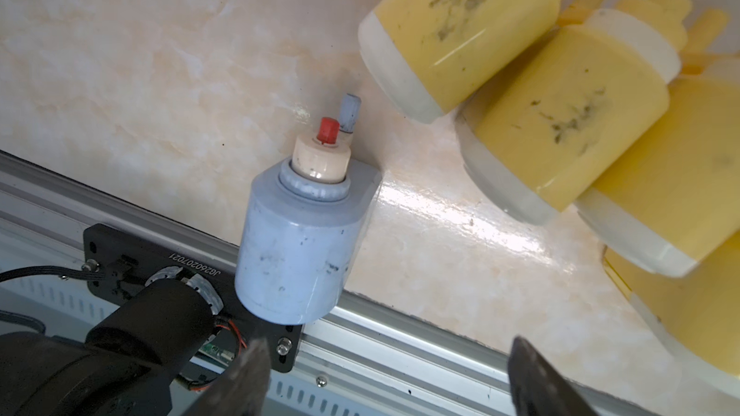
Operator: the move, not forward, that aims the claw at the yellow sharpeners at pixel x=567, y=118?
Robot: 2.3 inches right, 2.3 inches up
